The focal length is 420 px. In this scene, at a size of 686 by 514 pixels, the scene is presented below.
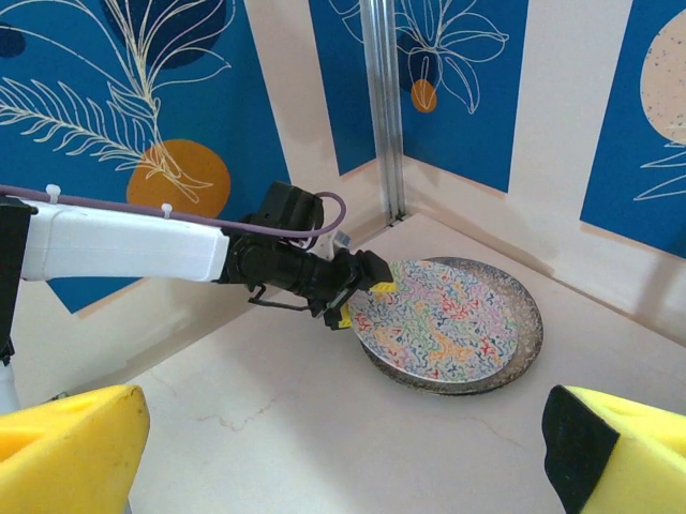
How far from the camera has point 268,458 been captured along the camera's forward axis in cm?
54.4

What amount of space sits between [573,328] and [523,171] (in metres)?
0.253

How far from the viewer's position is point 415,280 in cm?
71.1

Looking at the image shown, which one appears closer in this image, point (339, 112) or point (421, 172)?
point (339, 112)

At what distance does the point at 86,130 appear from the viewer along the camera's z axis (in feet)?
1.788

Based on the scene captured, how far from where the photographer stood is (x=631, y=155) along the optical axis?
0.527 meters

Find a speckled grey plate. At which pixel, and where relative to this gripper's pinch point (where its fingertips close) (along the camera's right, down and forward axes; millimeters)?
[527,335], offset (266, 79, 506)

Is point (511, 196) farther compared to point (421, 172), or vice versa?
point (421, 172)

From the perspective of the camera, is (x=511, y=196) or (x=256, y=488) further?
(x=511, y=196)

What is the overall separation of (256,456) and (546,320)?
1.538ft

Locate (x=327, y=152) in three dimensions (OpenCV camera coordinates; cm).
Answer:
(-2.6, -19.9, 80.1)

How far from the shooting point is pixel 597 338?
609 millimetres

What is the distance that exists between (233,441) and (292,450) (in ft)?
0.282

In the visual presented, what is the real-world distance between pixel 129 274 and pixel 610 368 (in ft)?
1.985

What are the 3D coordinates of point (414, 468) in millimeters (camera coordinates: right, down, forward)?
(89, 256, 507)

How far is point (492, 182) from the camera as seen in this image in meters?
0.727

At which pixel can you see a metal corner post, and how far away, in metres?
(383, 107), 0.816 metres

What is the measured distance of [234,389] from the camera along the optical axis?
2.095ft

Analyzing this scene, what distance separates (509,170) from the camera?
2.254ft
